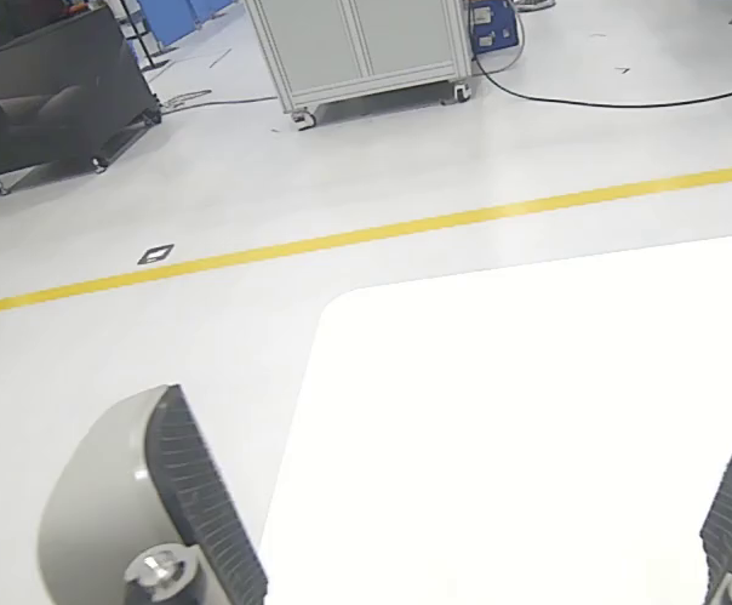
How far does the camera sit from point (297, 279)?
Answer: 203 centimetres.
Estimate depth: point (188, 310).
Answer: Roughly 206 centimetres.
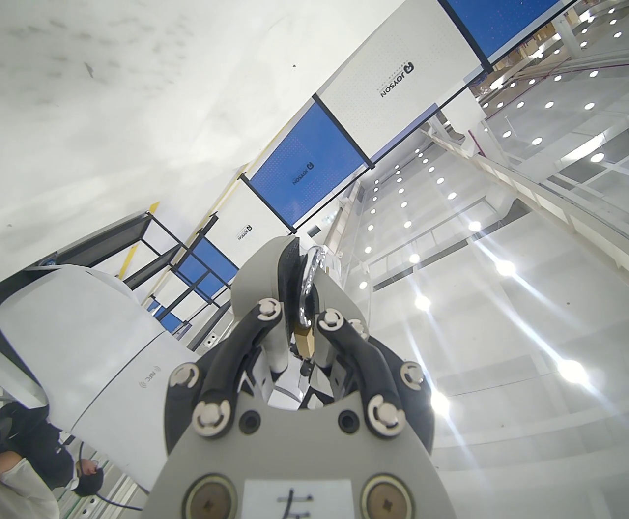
How far does the camera sit from the lock at (305, 345)?
Answer: 12 centimetres.
Estimate depth: the shackle at (312, 275).
Answer: Roughly 11 centimetres.
